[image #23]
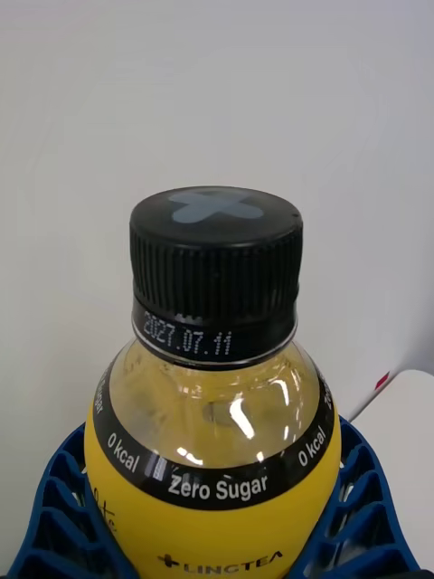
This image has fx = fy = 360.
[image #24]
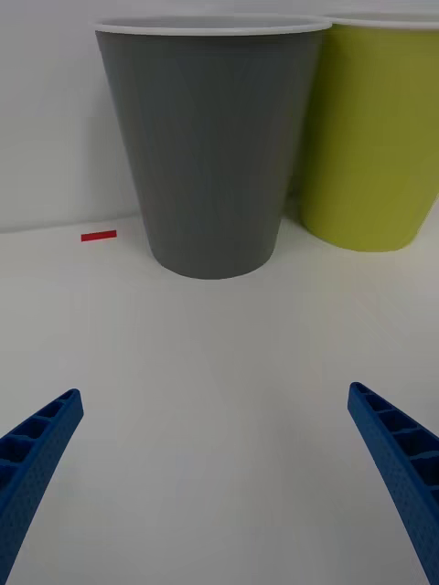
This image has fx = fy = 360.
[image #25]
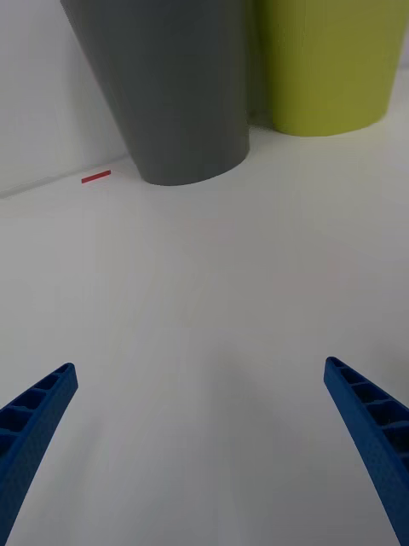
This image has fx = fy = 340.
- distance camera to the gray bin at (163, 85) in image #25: 0.333 m
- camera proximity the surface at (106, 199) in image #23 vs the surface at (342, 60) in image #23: the surface at (106, 199) in image #23
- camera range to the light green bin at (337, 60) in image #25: 0.374 m
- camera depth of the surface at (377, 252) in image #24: 0.441 m
